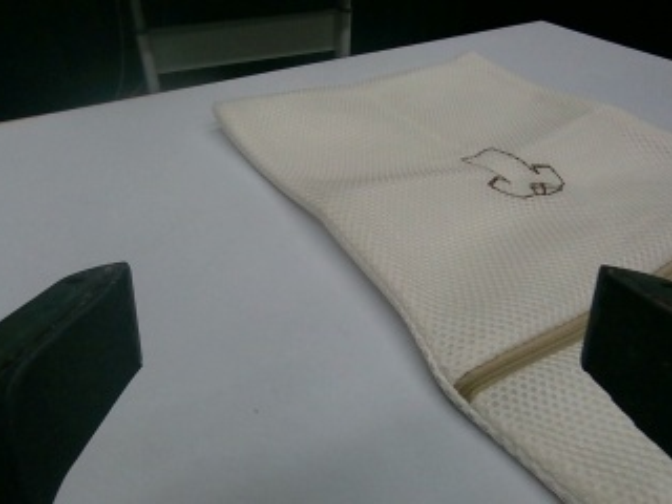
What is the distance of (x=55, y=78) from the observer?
136.5cm

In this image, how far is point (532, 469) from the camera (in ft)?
0.563

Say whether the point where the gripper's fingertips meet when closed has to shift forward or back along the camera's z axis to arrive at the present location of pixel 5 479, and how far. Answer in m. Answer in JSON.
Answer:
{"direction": "back", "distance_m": 0.059}

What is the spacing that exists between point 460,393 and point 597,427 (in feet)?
0.172

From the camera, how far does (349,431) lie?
183mm

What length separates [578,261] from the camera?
249mm

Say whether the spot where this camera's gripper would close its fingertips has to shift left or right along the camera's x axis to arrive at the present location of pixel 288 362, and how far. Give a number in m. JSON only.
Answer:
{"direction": "left", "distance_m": 0.026}

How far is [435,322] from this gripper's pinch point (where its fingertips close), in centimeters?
11.0

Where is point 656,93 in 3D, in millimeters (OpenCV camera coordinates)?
(309, -153, 452)

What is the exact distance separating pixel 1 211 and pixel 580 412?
0.338 meters

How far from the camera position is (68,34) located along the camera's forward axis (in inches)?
52.09

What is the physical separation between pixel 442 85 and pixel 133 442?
0.398 metres

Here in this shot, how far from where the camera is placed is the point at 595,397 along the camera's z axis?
0.631 feet

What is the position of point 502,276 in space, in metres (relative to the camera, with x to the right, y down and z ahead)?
(0.087, 0.013, 0.242)

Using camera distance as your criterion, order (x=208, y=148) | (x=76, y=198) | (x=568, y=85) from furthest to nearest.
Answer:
(x=568, y=85)
(x=208, y=148)
(x=76, y=198)

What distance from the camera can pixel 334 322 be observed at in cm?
22.4

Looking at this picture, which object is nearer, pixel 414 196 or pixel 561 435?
pixel 561 435

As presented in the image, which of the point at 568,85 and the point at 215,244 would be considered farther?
the point at 568,85

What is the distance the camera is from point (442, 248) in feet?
0.854

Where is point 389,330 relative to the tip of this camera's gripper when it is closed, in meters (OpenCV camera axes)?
(0.021, 0.031, 0.109)

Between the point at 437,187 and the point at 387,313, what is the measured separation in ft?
0.364

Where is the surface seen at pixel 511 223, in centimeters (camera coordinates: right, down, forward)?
(10.6, -1.7, 28.1)

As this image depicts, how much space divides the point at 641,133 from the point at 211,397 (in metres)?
0.380

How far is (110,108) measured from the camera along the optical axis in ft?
1.294

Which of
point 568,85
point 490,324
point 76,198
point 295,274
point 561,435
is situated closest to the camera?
point 561,435

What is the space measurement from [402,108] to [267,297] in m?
0.242

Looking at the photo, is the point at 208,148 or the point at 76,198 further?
the point at 208,148
